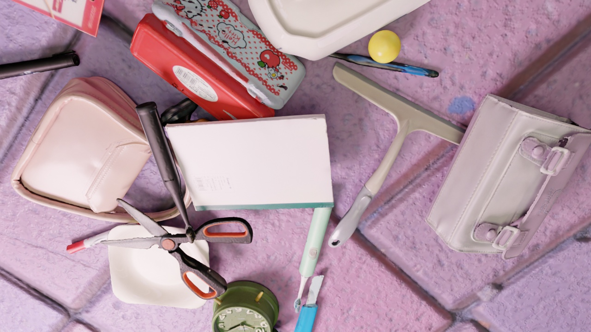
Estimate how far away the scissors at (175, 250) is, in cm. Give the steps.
Edges: (102, 240), (216, 297)
Actual span across the line of sight ≈ 19.5 cm
Span in pixels = √((216 − 102)² + (297 − 240)²) = 127 px
Focal length ≈ 420 px
Depth = focal length × actual span / span in pixels = 420 × 19.5 / 127 = 64.5 cm
